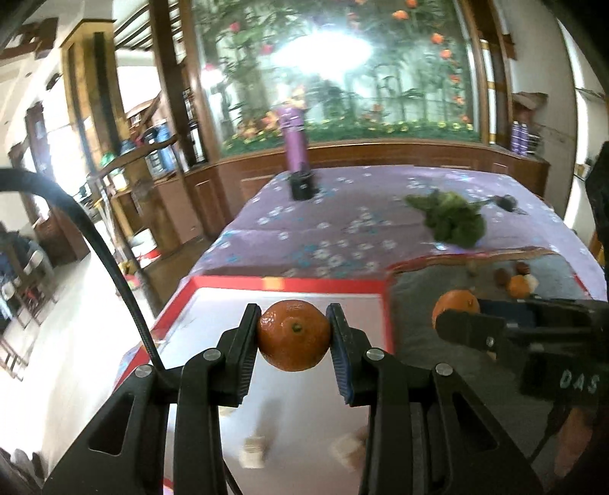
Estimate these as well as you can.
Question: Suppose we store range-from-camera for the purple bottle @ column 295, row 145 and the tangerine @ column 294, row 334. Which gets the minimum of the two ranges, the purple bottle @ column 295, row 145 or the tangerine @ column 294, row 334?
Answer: the tangerine

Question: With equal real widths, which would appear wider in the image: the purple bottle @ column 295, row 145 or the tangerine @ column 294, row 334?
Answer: the tangerine

